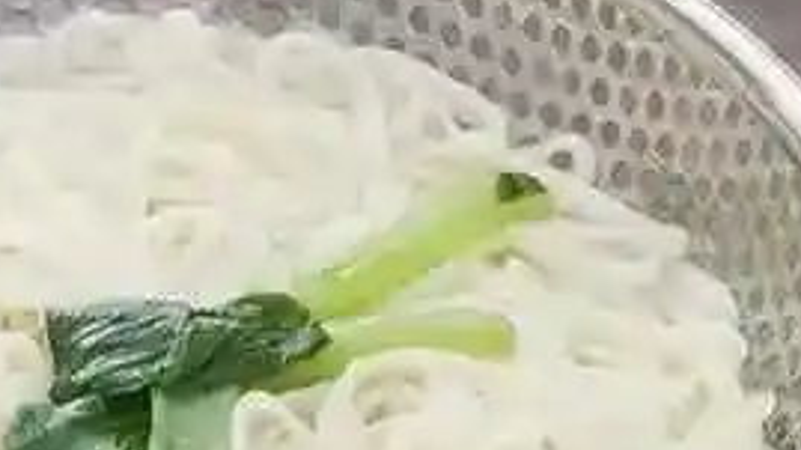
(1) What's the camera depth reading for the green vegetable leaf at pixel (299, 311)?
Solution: About 683 mm.
